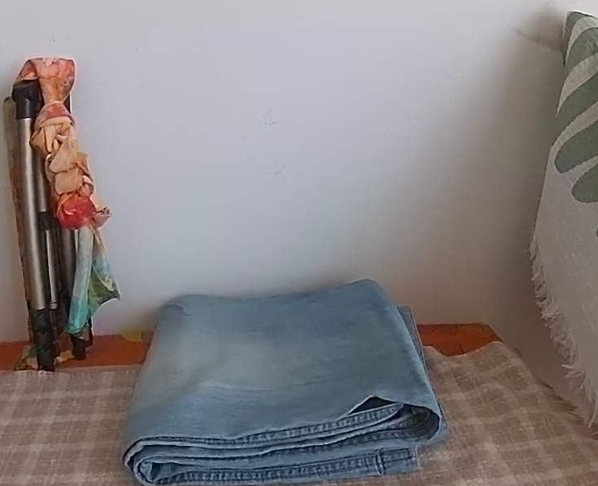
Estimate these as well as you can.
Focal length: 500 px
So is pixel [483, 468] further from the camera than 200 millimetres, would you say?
yes
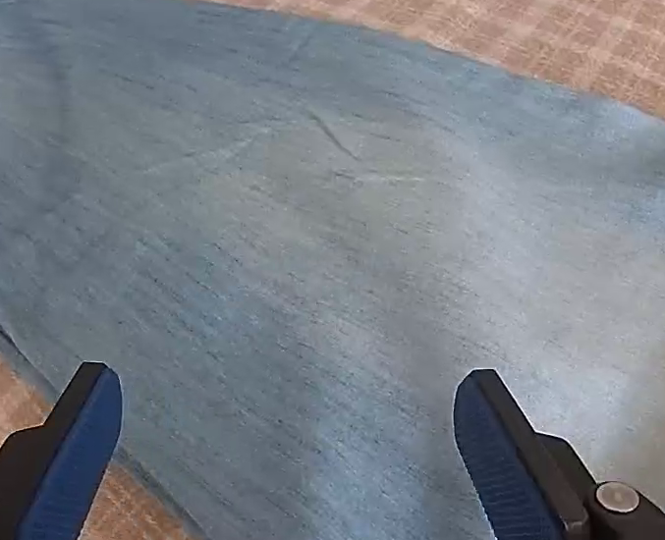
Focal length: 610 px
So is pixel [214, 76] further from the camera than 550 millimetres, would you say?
no
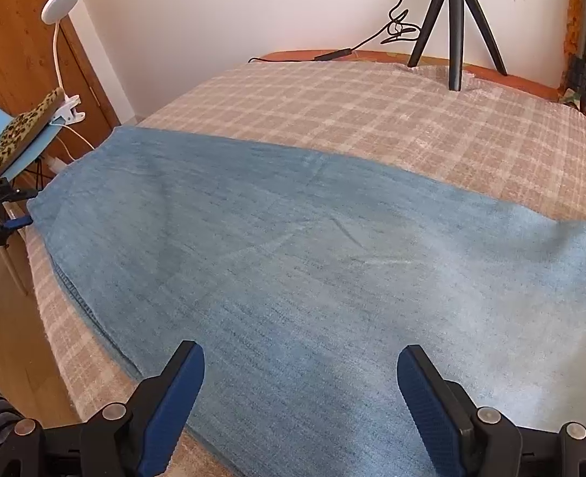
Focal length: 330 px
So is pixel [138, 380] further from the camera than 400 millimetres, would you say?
no
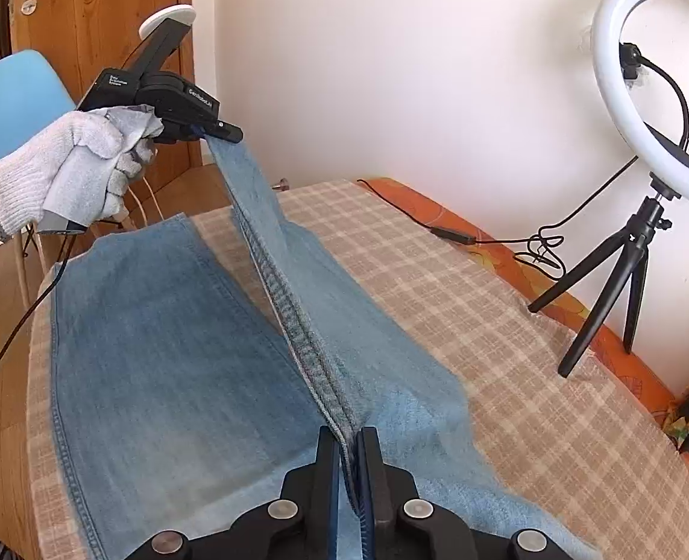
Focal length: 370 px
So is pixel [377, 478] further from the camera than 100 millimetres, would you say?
no
